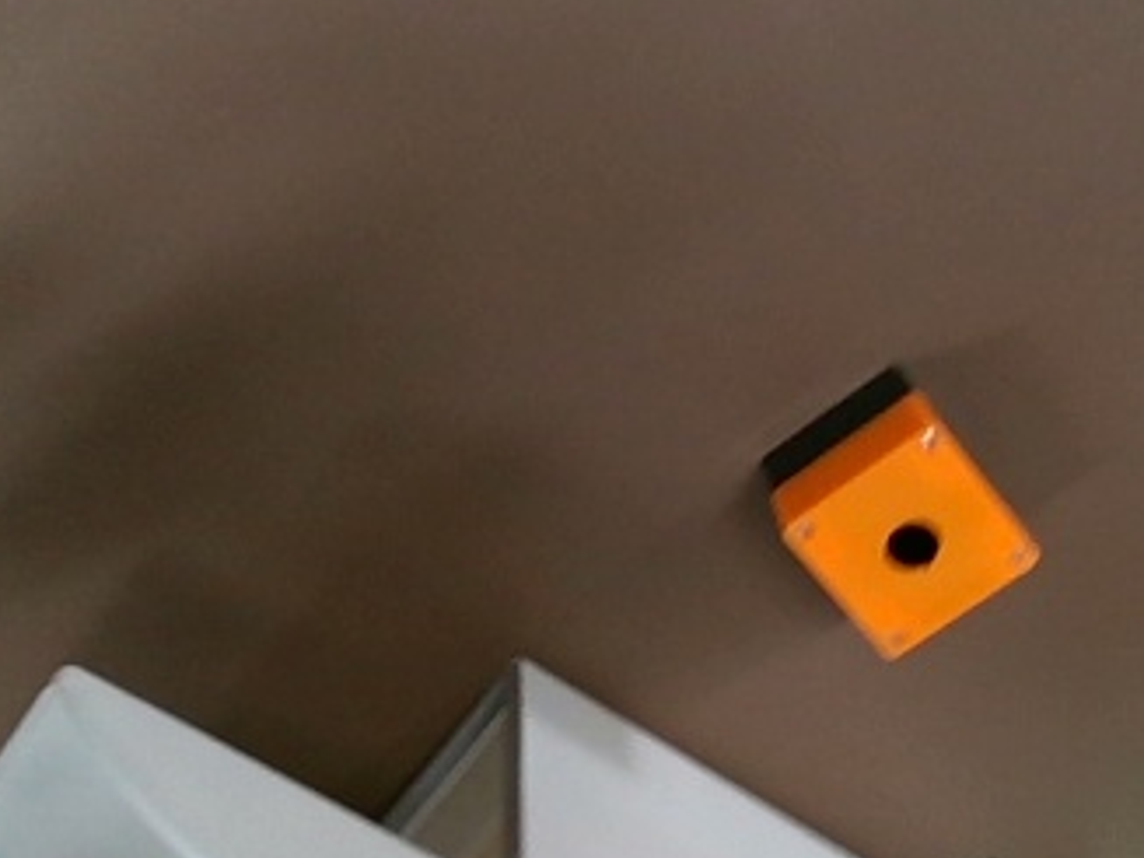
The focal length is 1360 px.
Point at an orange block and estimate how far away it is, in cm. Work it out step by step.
Pixel: (883, 506)
Endpoints: (821, 416), (961, 613)
Span in pixels = √((961 - 821)² + (613 - 416)²) = 242 px
Physical span ≈ 9.8 cm
Depth = focal length · physical span / span in pixels = 1360 · 9.8 / 242 = 55.1 cm
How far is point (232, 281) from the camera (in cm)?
53.6
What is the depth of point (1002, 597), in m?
0.612
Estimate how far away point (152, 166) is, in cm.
51.6
